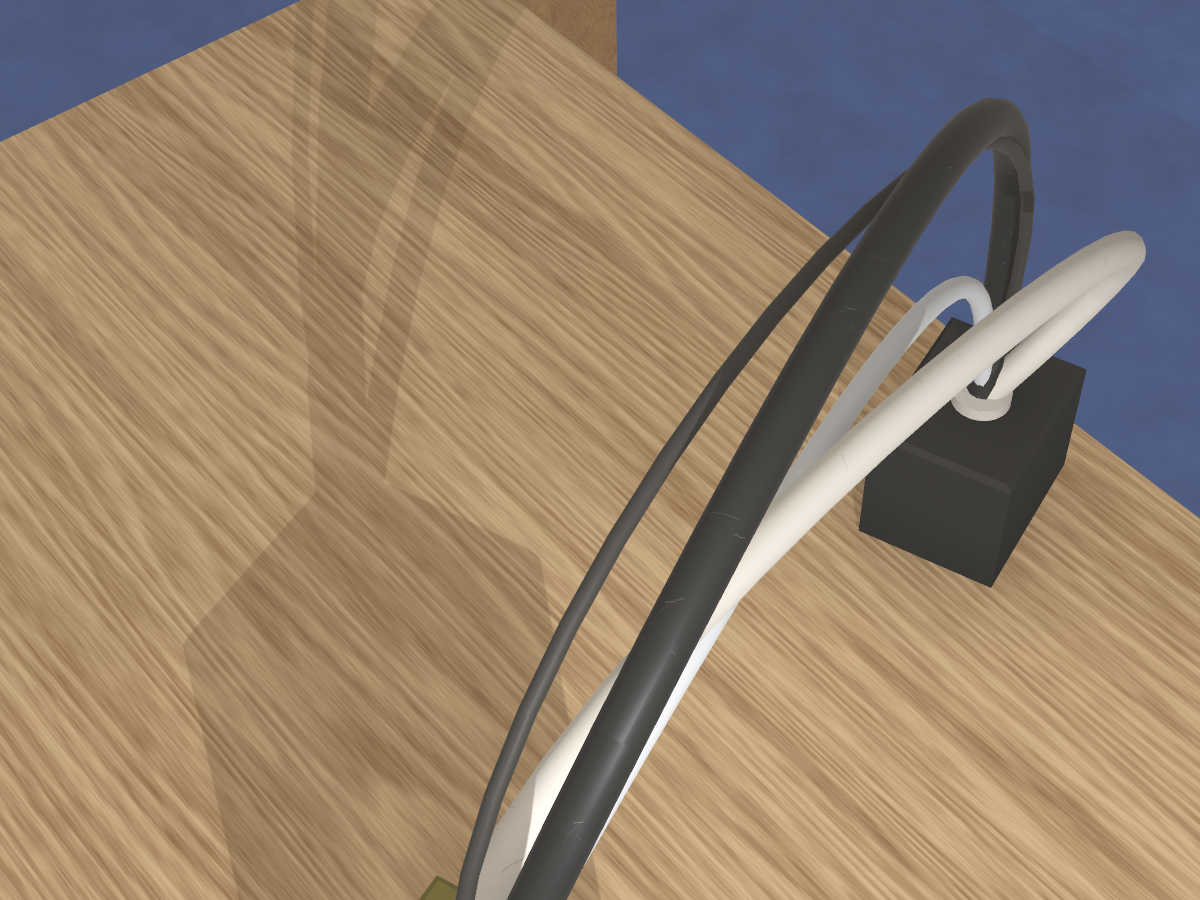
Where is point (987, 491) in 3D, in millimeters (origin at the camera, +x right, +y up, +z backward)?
(139, -15, -750)

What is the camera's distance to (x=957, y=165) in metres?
0.519

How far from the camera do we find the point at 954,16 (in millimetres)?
2097

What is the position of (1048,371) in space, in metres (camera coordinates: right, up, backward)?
(0.168, 0.029, -0.782)

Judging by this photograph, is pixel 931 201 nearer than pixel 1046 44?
Yes

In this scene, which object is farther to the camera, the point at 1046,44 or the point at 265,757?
the point at 1046,44

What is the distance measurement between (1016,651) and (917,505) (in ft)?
0.212

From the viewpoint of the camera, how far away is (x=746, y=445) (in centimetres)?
44.1

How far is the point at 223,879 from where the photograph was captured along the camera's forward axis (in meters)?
0.710

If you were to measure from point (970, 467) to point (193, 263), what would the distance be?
361 millimetres

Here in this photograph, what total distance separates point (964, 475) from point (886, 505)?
43 millimetres

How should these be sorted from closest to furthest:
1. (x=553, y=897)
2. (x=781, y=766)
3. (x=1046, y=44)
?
(x=553, y=897) → (x=781, y=766) → (x=1046, y=44)

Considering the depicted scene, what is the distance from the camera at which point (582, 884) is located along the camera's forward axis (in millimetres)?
707

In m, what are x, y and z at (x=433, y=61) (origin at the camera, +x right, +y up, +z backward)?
(-0.080, 0.187, -1.003)

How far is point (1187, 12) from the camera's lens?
2.096 meters

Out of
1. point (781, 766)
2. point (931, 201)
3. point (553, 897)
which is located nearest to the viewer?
point (553, 897)

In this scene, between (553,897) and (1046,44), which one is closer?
(553,897)

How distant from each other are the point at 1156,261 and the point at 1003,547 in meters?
1.155

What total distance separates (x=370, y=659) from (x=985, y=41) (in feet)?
4.798

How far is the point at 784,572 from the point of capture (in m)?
0.795

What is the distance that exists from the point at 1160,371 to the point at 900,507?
41.56 inches

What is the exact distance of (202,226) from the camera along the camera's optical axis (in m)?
0.927

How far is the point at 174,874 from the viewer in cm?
71.2
